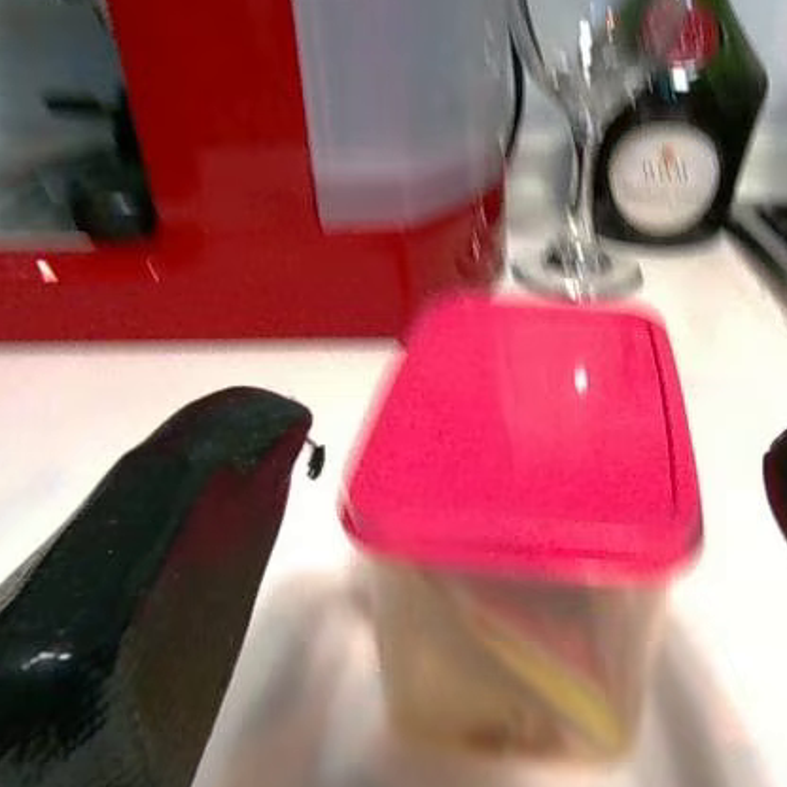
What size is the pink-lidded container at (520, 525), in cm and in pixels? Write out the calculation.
Real size ≈ 9.8 cm
Opposite edges: (499, 751), (542, 304)
Apparent size = √((542 − 499)² + (751 − 304)²) = 449 px
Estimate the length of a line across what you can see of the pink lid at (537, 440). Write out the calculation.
Real size ≈ 6.0 cm
Opposite edges: (371, 425), (691, 454)
Apparent size = √((691 − 371)² + (454 − 425)²) = 321 px
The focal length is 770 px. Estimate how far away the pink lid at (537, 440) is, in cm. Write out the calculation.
Depth = focal length × real size / apparent size = 770 × 6.0 / 321 = 14.4 cm
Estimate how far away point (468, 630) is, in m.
0.143
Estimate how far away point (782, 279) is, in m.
0.375
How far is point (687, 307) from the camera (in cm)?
35.1
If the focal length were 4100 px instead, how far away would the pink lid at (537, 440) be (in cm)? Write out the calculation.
Depth = focal length × real size / apparent size = 4100 × 6.0 / 321 = 76.6 cm
